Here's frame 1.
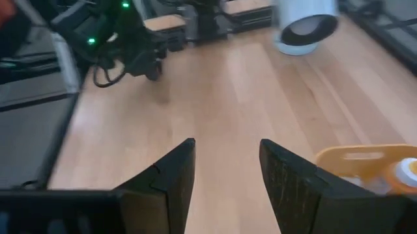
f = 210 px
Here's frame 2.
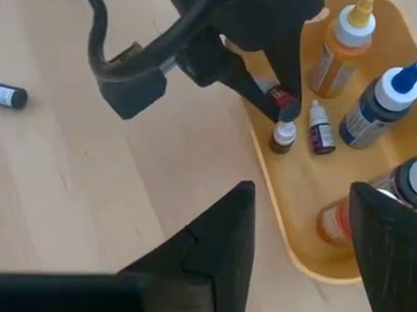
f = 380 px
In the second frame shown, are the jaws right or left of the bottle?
left
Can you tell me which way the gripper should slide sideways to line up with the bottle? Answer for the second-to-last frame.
right
